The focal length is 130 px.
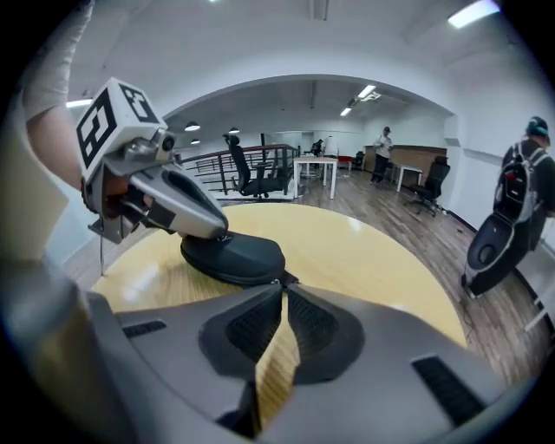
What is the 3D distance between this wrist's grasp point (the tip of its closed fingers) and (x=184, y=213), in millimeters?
99

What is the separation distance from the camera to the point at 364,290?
139 millimetres

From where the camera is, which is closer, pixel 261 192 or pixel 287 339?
pixel 287 339

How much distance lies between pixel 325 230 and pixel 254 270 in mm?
188

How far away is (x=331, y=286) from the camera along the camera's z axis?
0.501 feet

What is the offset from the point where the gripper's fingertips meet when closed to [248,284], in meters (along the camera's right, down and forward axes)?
(-0.024, 0.008, 0.008)

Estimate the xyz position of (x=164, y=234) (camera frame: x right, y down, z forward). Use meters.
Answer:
(-0.289, 0.038, 0.259)

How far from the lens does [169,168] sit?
0.371 feet

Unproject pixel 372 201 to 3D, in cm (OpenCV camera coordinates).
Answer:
(192.4, -37.3, 242.9)

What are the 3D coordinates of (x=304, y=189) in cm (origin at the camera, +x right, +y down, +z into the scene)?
(58.2, -73.9, 317.0)

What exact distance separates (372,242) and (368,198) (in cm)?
300.6

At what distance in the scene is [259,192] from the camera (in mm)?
1780

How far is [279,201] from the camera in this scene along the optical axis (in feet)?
7.958

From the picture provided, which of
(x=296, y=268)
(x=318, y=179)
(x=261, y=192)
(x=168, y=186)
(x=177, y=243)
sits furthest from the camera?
(x=318, y=179)

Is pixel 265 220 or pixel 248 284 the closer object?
pixel 248 284

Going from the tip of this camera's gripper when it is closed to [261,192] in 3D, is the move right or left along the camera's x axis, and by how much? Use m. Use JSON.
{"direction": "left", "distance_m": 0.270}

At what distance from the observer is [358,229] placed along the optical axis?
255 millimetres

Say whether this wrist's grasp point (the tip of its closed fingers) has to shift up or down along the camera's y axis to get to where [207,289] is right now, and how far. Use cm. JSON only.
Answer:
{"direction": "down", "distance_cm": 4.1}

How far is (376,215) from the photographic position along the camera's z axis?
1.884 metres

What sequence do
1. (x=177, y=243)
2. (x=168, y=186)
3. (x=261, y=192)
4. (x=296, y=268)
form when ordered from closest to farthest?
(x=168, y=186) → (x=296, y=268) → (x=177, y=243) → (x=261, y=192)

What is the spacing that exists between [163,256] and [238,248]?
200 millimetres

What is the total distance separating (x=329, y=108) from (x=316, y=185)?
399.6 centimetres

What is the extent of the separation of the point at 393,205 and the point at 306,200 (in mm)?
1846

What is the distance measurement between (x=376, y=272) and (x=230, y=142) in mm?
2014

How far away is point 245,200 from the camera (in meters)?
2.491

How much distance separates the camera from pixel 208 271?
0.378ft

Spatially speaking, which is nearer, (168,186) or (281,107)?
(168,186)
